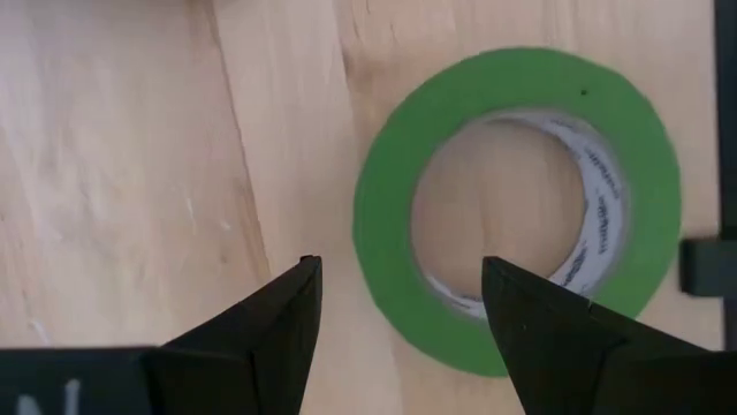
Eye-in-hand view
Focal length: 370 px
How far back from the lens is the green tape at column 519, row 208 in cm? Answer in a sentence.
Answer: I'd estimate 16.1 cm.
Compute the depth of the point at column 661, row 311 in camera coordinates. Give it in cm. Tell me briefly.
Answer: Roughly 17.0 cm.
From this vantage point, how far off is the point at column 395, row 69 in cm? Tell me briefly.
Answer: Around 15.1 cm.
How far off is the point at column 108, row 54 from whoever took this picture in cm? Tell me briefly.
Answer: Looks like 14.7 cm.
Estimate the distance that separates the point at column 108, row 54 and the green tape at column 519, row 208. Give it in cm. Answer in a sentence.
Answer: It's about 18.0 cm.
